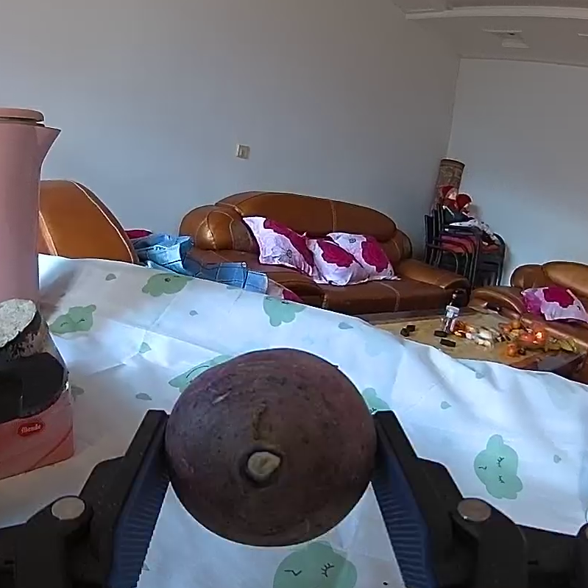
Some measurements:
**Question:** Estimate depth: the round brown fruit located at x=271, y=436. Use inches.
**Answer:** 3.5 inches

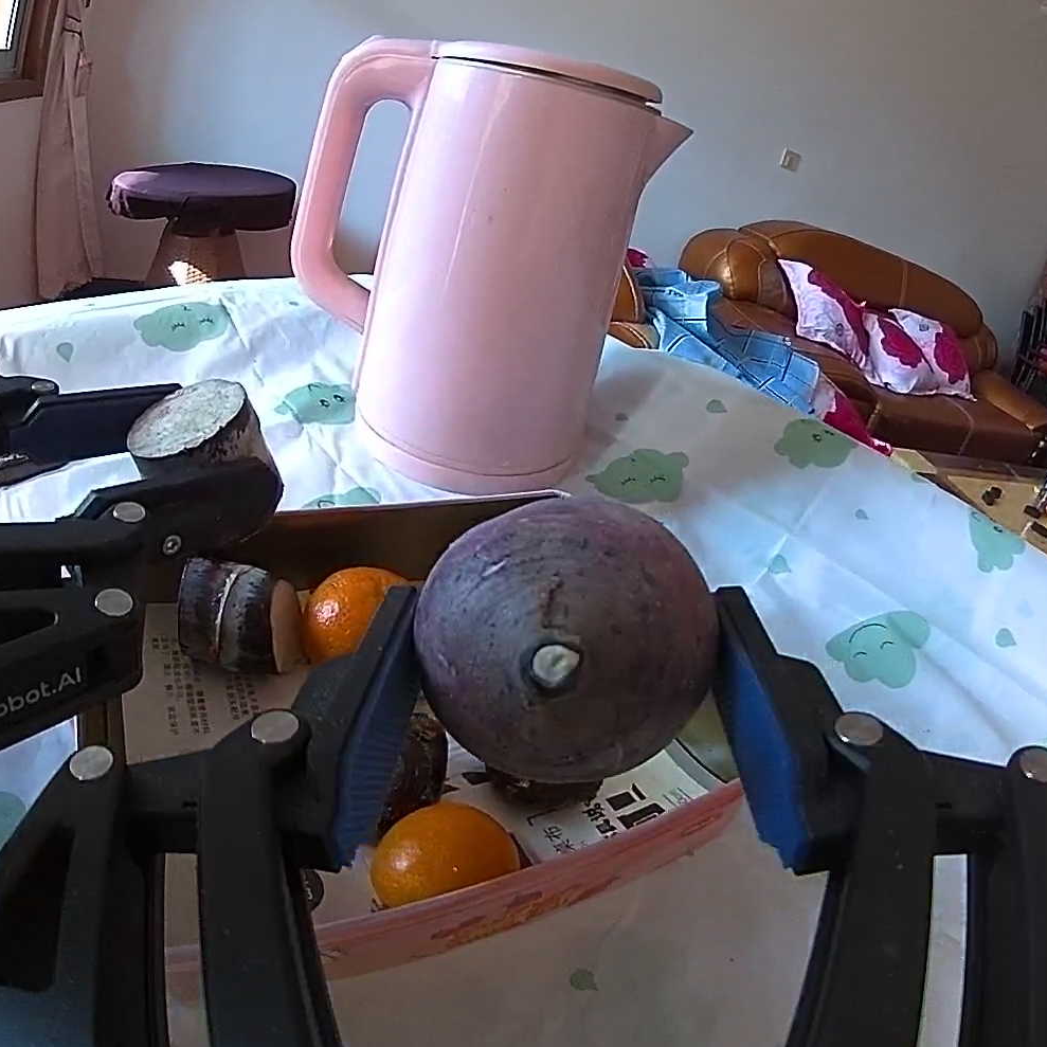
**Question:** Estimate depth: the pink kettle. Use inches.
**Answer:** 10.8 inches

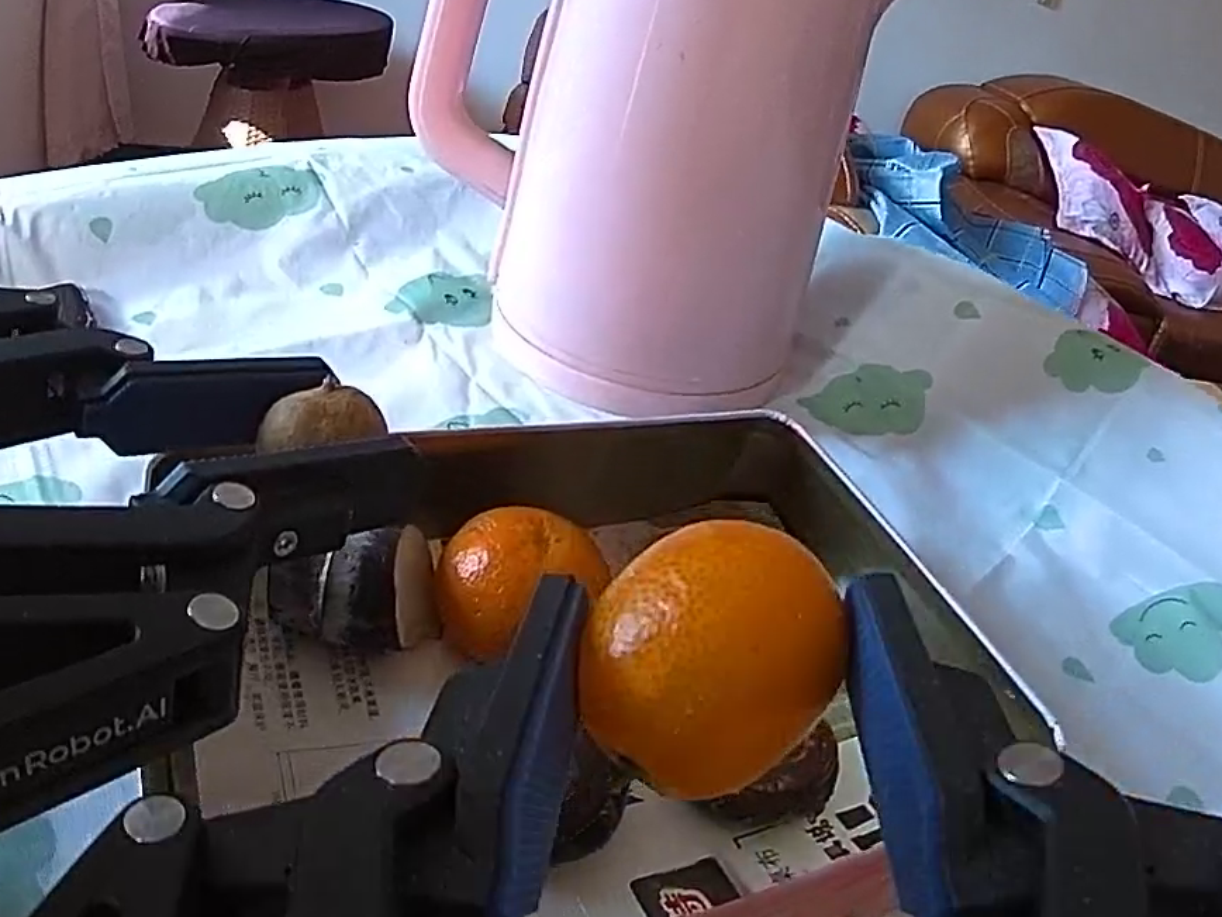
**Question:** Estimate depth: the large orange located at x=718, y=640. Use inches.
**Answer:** 4.1 inches

